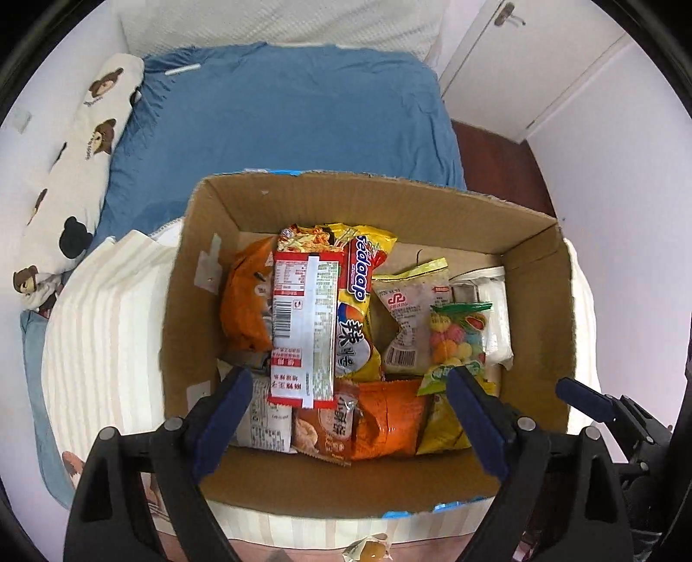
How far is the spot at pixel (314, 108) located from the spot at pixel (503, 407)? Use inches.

37.7

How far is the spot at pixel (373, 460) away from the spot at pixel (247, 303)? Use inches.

7.0

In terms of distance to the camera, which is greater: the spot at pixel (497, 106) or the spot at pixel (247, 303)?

spot at pixel (497, 106)

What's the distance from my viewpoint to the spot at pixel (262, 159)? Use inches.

25.7

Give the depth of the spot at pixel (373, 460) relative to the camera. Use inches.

8.3

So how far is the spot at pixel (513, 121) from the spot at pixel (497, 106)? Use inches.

7.6

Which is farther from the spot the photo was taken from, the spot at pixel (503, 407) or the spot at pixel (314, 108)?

spot at pixel (314, 108)

